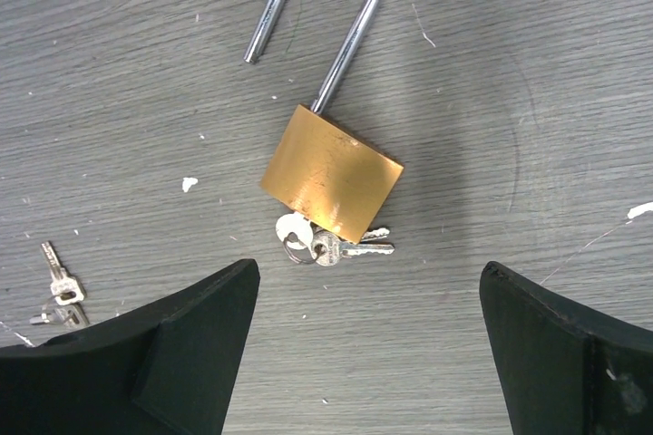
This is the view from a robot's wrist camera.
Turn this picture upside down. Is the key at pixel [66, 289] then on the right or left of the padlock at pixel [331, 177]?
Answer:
Right
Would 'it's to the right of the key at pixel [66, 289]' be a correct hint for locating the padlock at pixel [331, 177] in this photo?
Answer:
Yes
